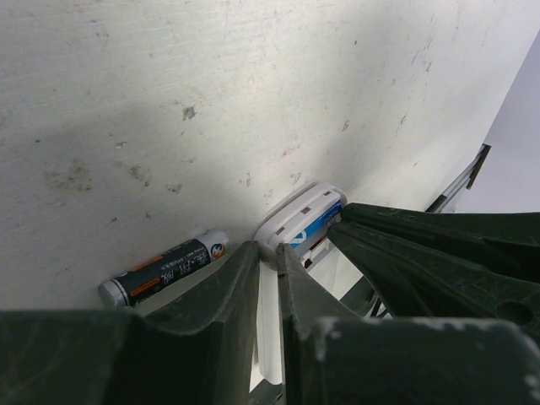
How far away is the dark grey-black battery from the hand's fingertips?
Approx. 4.9 centimeters
